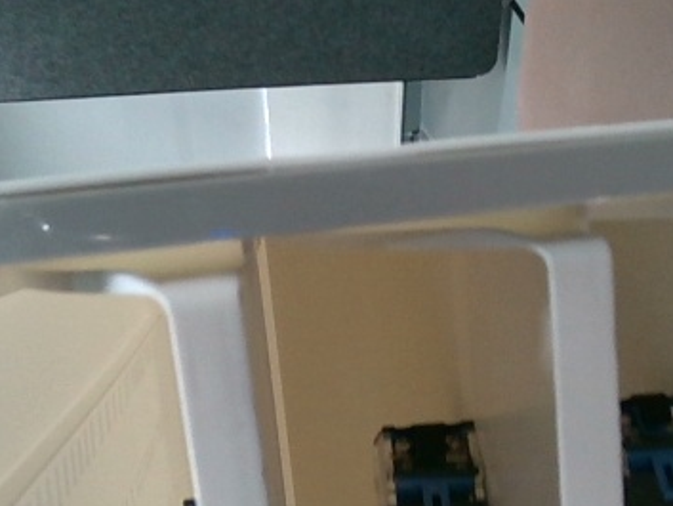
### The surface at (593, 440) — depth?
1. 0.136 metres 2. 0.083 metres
1.

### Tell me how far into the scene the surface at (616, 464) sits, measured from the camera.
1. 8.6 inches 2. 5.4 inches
2.

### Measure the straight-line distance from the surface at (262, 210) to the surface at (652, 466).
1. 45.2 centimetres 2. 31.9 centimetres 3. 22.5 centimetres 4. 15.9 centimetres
4.

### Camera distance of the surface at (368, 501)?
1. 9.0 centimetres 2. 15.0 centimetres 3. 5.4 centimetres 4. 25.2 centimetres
4.

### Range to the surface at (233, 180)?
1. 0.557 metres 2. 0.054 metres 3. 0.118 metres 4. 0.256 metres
3.

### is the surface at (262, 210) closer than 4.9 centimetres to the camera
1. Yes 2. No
2.

